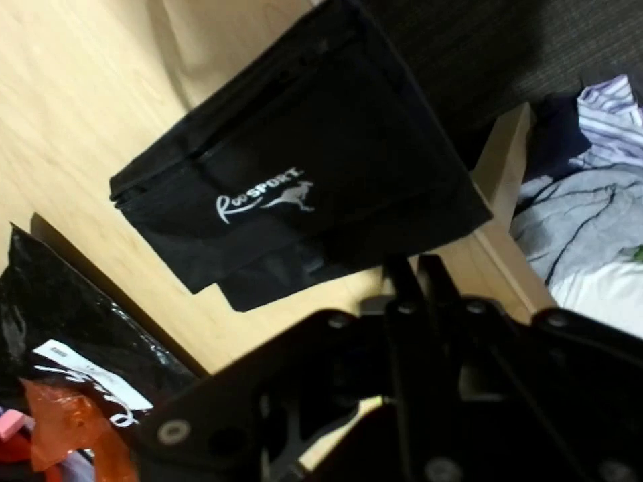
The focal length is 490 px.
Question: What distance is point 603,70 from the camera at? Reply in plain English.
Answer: It's 81 cm away.

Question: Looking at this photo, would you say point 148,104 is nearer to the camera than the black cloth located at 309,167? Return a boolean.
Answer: false

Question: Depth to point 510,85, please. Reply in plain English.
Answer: The depth is 89 cm.

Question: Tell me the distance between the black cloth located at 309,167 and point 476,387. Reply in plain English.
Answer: Straight line: 10 cm.

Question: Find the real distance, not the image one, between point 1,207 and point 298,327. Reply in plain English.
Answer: Just about 34 cm.

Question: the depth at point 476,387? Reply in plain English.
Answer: About 12 cm.

